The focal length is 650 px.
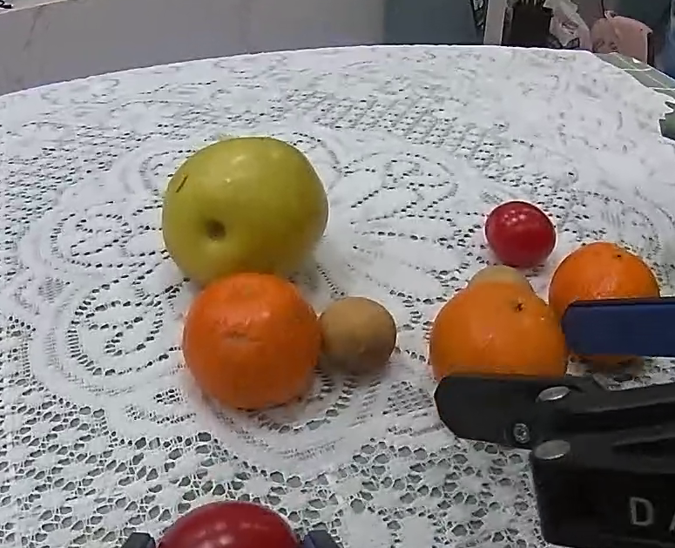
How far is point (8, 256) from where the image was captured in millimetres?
273

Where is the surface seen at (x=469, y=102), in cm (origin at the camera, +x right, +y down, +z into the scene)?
(9.8, -12.7, 46.1)

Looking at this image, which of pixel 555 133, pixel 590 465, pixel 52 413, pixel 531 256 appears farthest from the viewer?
pixel 555 133

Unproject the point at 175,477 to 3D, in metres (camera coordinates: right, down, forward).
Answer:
(-0.047, 0.059, 0.180)

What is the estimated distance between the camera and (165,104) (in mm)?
427

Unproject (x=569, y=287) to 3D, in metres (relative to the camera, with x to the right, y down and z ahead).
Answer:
(0.087, 0.003, 0.233)

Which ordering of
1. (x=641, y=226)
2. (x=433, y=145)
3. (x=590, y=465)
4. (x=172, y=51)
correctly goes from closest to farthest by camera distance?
1. (x=590, y=465)
2. (x=641, y=226)
3. (x=433, y=145)
4. (x=172, y=51)

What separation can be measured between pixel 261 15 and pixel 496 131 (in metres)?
1.233

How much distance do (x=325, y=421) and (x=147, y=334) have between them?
7.6 cm

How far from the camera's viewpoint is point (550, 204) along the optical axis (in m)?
0.339

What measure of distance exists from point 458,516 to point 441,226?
0.529 feet

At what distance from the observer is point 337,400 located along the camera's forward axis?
21.2 cm

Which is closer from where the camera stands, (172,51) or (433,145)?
(433,145)

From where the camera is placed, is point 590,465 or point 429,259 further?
point 429,259

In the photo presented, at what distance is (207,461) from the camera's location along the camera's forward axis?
0.186 meters

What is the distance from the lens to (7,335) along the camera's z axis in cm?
22.7

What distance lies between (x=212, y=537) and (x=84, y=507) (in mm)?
59

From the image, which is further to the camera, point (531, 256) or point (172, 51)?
point (172, 51)

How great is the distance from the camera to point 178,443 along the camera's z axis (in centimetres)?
19.1

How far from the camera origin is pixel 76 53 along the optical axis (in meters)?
1.357

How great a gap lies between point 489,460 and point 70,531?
129 millimetres

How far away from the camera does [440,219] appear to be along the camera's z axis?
1.035 feet

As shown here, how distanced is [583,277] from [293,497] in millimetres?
132
